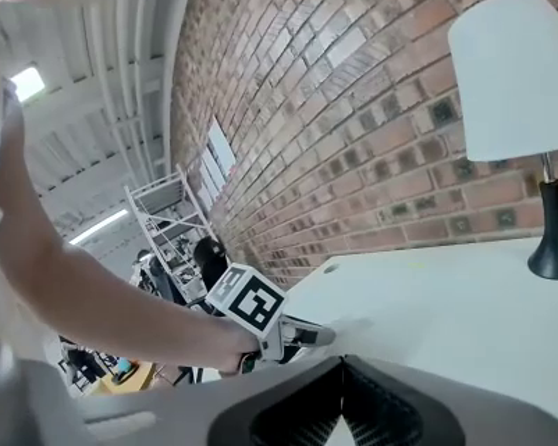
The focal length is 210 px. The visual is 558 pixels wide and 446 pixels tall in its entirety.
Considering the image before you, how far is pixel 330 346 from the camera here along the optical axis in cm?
31.3

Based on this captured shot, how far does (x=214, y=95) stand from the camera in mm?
1077

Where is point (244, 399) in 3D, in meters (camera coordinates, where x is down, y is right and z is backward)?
(0.059, -0.016, -0.059)

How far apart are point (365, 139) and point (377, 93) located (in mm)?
115

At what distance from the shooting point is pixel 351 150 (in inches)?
21.12

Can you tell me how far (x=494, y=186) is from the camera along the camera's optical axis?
0.27 m

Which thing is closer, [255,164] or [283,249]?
[255,164]

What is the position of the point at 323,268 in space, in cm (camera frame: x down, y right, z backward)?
(16.2, 15.4, -72.1)

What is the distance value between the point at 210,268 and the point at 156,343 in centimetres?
120.6

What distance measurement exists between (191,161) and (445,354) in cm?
222.9

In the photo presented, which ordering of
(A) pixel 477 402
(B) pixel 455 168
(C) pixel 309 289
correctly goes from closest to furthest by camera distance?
(A) pixel 477 402 → (B) pixel 455 168 → (C) pixel 309 289

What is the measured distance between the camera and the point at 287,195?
0.89 meters

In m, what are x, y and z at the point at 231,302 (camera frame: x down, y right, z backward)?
(0.089, -0.058, -0.238)

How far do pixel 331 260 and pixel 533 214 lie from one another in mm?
634

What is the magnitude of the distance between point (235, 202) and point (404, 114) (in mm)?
1195

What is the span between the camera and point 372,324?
306 mm

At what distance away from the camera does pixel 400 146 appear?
16.36 inches

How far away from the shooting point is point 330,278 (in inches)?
23.87

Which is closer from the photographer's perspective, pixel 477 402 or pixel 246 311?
pixel 477 402

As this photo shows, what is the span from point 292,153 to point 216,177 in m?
0.95

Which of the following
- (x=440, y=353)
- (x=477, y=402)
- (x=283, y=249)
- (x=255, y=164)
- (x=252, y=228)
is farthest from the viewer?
(x=252, y=228)

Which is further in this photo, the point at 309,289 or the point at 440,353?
the point at 309,289

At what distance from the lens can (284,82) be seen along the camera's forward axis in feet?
2.09
